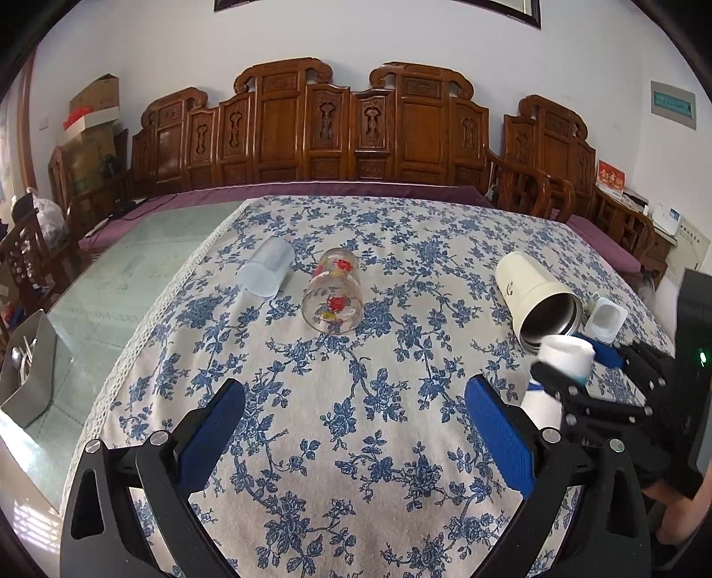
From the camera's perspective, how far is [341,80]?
3.383 ft

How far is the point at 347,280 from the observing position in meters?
0.290

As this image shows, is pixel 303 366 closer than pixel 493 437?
No

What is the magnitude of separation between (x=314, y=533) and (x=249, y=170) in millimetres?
1456

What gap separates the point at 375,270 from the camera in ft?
1.337

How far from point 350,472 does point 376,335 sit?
157mm

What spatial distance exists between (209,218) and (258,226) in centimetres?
17.8

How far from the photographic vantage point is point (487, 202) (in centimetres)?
106.0

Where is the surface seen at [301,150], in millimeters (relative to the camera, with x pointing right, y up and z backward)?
(-266, 742, -1171)

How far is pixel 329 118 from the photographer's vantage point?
3.623 ft

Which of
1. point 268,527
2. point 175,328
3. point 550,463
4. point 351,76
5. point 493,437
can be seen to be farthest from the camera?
point 351,76

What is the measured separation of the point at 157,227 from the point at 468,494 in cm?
82.8

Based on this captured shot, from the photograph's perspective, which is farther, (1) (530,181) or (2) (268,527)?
(1) (530,181)

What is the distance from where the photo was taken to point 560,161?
1066 mm

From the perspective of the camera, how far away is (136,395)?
21.7cm

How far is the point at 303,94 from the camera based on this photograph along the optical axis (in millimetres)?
1034

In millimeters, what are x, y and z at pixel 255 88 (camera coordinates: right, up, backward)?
(-514, 1094, -1015)

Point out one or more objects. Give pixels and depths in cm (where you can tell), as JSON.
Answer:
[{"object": "frosted plastic cup", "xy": [267, 271], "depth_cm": 32.9}, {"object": "printed glass", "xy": [334, 294]}]
